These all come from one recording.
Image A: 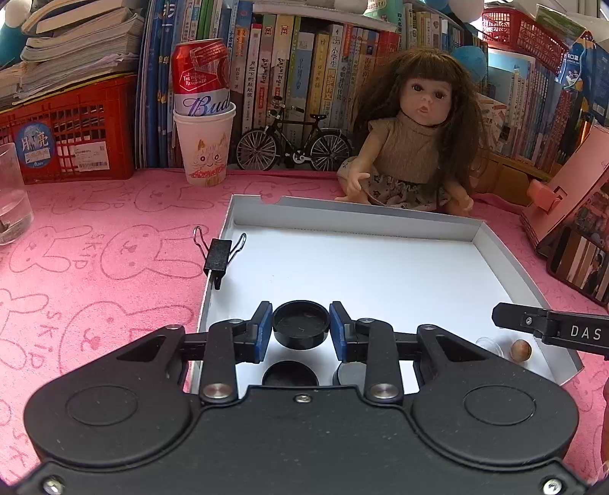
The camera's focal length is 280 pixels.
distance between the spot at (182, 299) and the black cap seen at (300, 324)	3.9 in.
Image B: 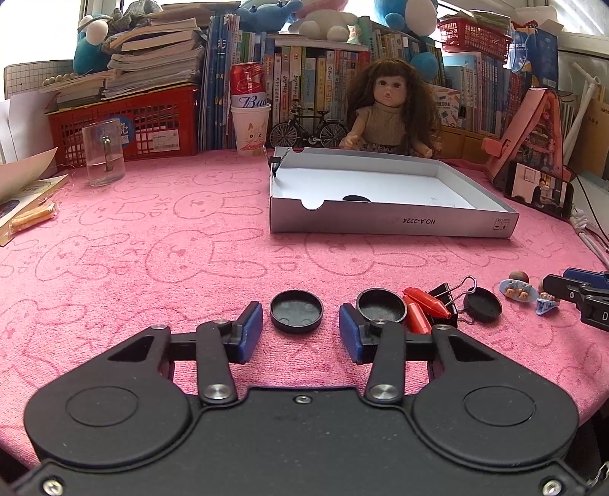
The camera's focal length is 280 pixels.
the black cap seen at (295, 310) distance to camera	7.0 in.
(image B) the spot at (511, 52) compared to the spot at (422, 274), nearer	The spot at (422, 274).
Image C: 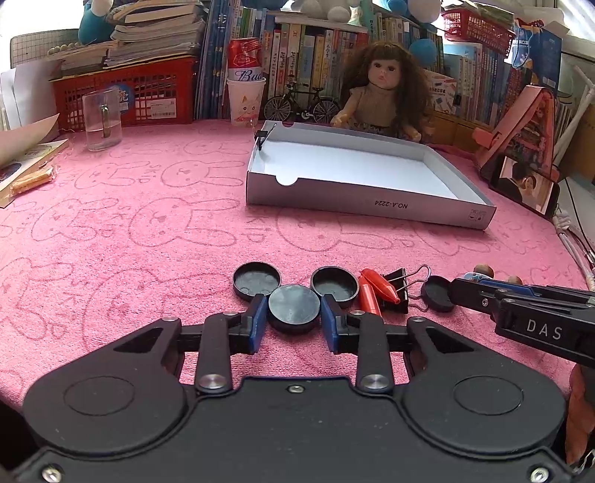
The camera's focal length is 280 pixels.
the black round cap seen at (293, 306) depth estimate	6.5 in.
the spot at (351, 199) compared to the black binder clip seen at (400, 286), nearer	The black binder clip seen at (400, 286).
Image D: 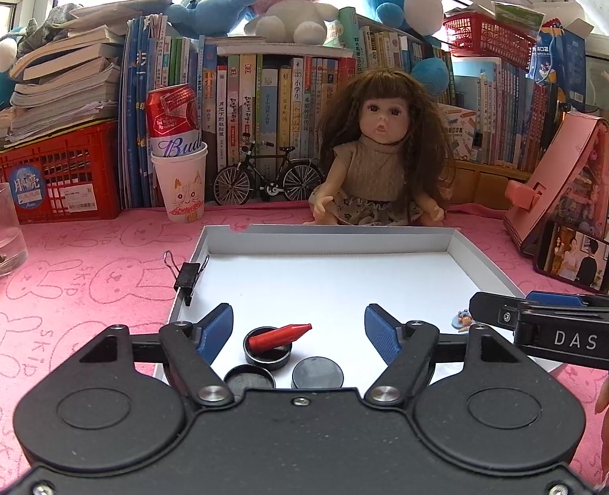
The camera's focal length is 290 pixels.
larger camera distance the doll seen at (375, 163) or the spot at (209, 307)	The doll seen at (375, 163).
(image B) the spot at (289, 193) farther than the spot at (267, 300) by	6.2 in.
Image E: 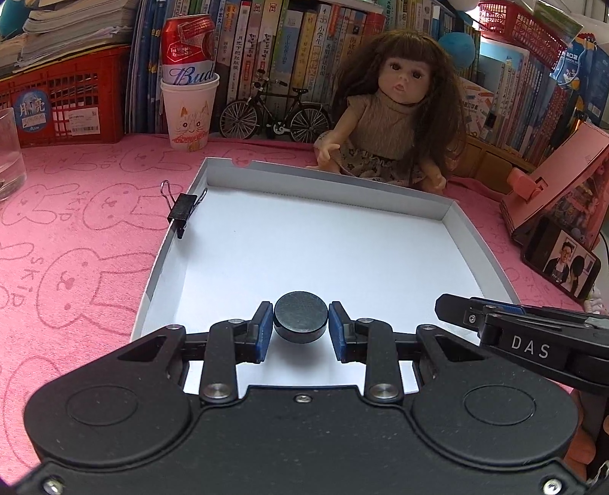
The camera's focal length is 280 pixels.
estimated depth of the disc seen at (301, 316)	6.1 in.
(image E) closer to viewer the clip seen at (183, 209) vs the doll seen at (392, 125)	The clip.
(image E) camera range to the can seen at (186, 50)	9.8 in.
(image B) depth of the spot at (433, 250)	10.1 in.
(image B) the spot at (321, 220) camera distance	10.3 in.
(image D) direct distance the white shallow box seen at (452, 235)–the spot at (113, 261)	16.0 in.
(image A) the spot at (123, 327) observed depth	6.5 in.
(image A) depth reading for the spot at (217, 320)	7.0 in.
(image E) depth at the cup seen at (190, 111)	12.0 in.
